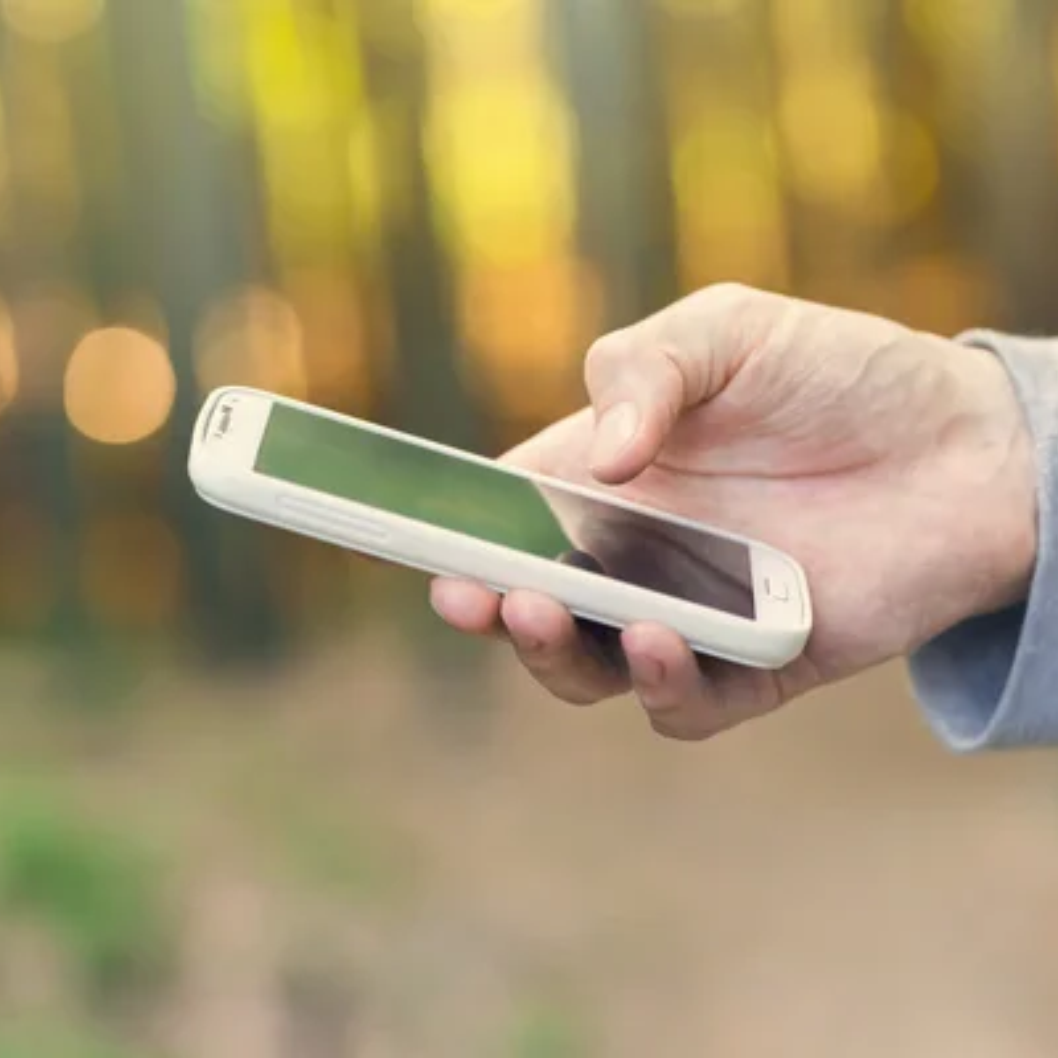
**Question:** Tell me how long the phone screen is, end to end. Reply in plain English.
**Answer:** Roughly 4.0in.

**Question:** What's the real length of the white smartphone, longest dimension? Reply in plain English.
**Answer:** I make the white smartphone about 5.0in.

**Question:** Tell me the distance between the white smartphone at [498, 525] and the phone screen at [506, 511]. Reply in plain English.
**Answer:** Around 0.3in, point to point.

